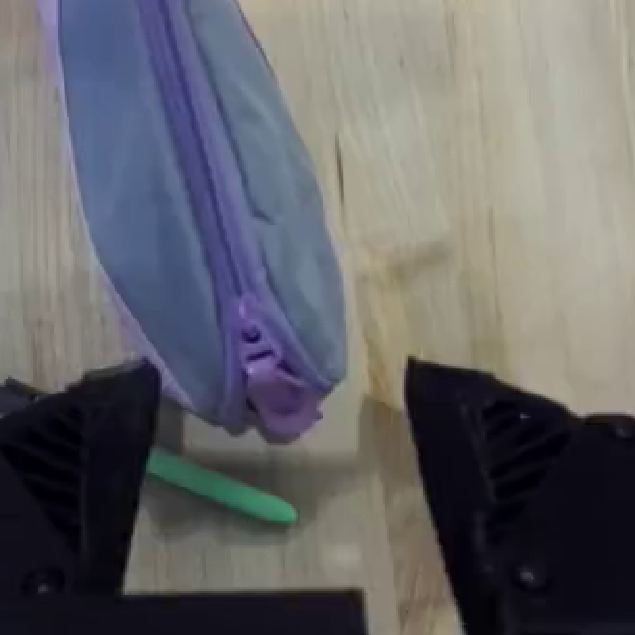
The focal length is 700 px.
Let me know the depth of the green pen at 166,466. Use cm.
27.6
